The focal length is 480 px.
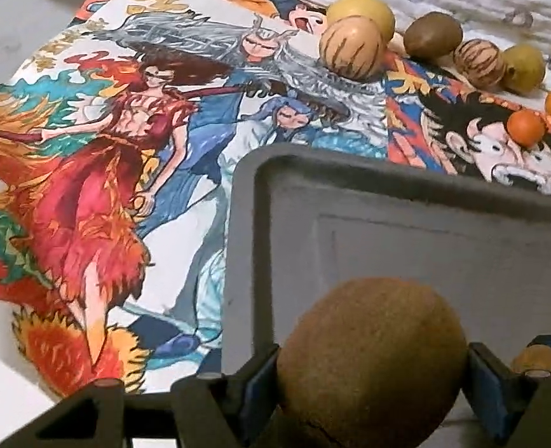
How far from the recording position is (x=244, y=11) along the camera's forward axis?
0.404 metres

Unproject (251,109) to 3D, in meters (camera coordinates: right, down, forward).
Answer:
(-0.017, -0.073, 0.297)

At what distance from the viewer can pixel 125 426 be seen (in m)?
0.084

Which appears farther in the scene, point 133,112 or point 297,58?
point 297,58

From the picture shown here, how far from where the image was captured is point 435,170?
0.929 ft

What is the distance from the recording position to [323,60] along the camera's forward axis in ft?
1.212

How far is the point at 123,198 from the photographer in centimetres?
22.6

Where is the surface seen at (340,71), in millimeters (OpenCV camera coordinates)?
(49, -123, 364)

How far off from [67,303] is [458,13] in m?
0.475

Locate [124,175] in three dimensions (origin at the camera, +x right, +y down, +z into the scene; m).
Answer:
(-0.079, -0.025, 0.234)

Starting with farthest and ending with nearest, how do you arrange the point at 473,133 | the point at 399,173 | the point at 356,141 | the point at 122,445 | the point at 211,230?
1. the point at 473,133
2. the point at 356,141
3. the point at 399,173
4. the point at 211,230
5. the point at 122,445

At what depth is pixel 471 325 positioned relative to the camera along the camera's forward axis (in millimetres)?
215

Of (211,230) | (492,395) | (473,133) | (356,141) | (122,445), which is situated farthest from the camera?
(473,133)

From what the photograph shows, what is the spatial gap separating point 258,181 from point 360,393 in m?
0.149

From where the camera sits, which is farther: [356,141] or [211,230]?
[356,141]

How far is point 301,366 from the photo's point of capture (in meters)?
0.127

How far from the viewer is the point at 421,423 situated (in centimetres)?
12.3

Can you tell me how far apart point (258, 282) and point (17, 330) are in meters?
0.105

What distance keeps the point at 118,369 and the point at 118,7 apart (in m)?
0.304

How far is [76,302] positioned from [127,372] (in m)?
0.039

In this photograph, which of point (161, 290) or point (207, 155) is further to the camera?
point (207, 155)

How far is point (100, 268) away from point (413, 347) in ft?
0.460

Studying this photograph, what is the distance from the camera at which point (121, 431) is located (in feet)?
0.257
